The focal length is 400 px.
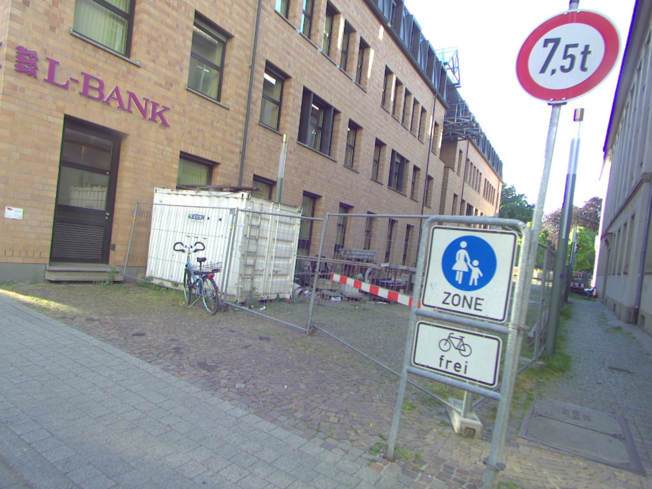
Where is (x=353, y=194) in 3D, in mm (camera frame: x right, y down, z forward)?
(1342, -2327, 19810)

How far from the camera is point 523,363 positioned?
6.77 m

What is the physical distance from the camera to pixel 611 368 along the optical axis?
753 cm

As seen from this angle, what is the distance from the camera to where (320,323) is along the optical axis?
7.67 m

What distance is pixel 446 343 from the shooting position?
740 cm

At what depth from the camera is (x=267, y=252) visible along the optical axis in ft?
30.6

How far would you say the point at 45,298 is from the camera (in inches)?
280

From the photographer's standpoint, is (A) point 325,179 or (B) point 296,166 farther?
(A) point 325,179

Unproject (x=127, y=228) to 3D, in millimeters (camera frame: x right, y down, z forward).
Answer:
(-4969, -381, 9874)

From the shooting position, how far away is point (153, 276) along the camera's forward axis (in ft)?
32.2

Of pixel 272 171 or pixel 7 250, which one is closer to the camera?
pixel 7 250

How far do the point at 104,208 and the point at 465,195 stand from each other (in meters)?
34.1

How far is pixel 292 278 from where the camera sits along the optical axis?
10.4 m

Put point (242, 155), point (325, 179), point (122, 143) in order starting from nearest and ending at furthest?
point (122, 143) < point (242, 155) < point (325, 179)

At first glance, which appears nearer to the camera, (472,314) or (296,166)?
(472,314)

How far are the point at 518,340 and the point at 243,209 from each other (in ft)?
22.2

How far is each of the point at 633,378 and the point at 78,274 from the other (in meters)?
11.1

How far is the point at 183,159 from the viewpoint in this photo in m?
11.5

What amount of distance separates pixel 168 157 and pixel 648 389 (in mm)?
11038

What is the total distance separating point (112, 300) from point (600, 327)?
14839 millimetres

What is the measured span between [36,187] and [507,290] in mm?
9143

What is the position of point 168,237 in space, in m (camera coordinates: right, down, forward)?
(-3.81, -0.16, 9.56)

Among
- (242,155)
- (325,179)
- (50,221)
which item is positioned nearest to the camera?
(50,221)
